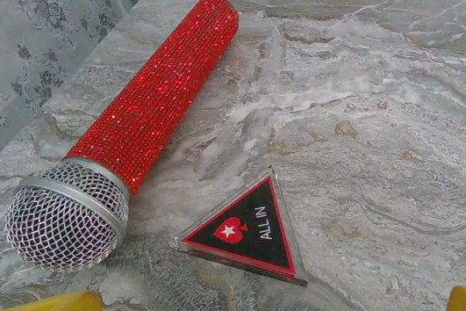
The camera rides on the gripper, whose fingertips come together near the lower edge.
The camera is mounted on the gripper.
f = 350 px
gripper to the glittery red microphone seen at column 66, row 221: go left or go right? left
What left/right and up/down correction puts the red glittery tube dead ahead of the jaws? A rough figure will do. left by 8 cm and up by 1 cm
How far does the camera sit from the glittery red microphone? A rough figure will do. 14 cm
